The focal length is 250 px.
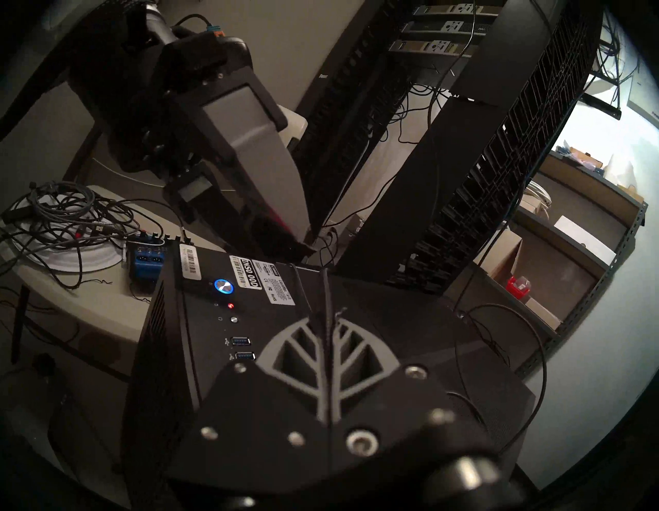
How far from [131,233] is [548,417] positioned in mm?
1934

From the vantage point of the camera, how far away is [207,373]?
0.144 metres

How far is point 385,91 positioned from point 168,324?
112.8 centimetres

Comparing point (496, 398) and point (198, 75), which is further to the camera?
point (496, 398)

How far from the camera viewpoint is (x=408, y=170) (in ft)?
1.718

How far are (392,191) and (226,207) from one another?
420 millimetres

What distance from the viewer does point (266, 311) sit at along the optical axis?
0.734ft

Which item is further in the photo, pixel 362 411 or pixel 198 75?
pixel 198 75

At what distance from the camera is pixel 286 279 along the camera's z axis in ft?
0.957

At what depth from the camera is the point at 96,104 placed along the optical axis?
0.105 meters

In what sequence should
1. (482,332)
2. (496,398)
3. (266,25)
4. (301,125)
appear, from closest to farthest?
(496,398) < (301,125) < (266,25) < (482,332)

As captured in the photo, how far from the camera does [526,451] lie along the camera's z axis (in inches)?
40.71

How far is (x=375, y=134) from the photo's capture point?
1099mm

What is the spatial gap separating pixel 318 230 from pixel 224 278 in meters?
1.035

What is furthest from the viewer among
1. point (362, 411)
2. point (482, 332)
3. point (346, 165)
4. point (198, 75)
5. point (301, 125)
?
point (482, 332)

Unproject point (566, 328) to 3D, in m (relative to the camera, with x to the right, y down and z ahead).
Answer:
(1.078, 0.355, 0.922)

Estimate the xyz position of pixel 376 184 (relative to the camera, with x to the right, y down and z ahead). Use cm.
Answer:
(27.7, -36.0, 135.3)

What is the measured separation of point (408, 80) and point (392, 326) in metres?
1.072

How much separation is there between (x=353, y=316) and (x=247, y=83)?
0.878 feet

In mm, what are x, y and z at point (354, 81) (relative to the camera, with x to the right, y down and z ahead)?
(108, -642, 898)

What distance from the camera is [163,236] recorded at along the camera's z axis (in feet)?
1.860

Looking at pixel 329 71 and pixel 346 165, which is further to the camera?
pixel 346 165

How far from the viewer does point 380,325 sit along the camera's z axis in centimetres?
32.9
